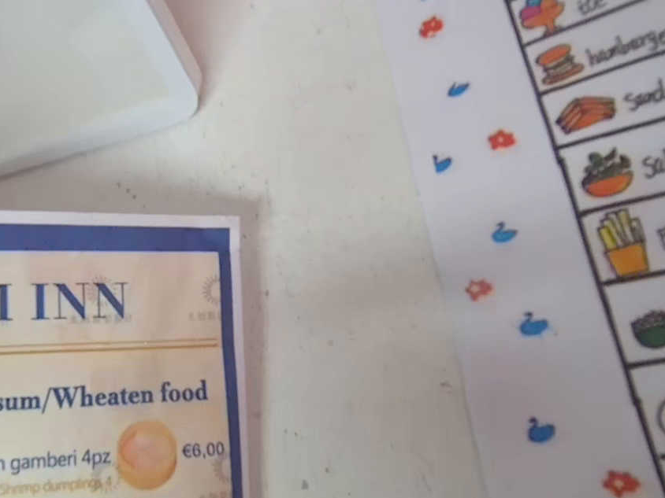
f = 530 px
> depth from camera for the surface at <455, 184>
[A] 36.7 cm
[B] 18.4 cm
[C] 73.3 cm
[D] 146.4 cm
[B] 18.4 cm
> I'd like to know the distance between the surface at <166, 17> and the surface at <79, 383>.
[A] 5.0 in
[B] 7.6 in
[A] 5.0 in
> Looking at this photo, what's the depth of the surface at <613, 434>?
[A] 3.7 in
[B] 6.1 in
[B] 6.1 in
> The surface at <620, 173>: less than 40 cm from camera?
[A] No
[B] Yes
[B] Yes
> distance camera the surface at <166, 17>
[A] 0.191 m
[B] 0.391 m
[A] 0.191 m
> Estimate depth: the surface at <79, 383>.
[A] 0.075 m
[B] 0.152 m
[B] 0.152 m
